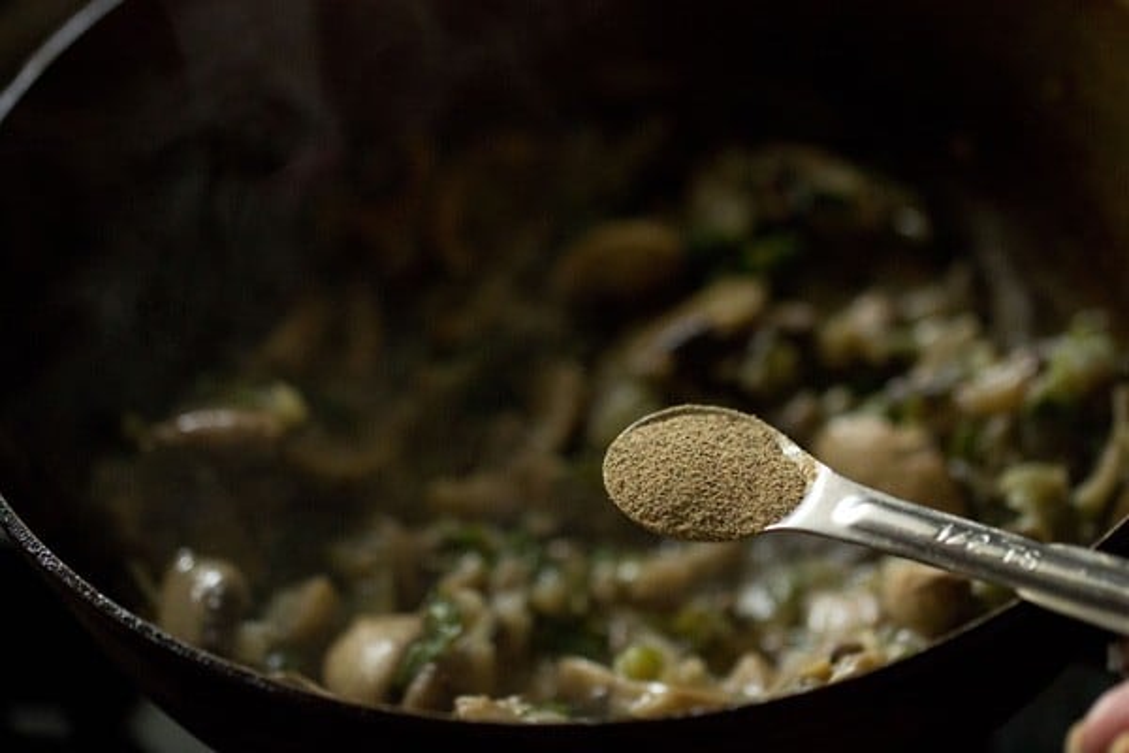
A grasp on the ground black pepper requires a jaw opening of about 0.7 in.
Lengthwise, the ground black pepper comes in at around 1.1 in.
As for the ground black pepper and the sliced mushroom near <889, 460>, the farther away is the sliced mushroom.
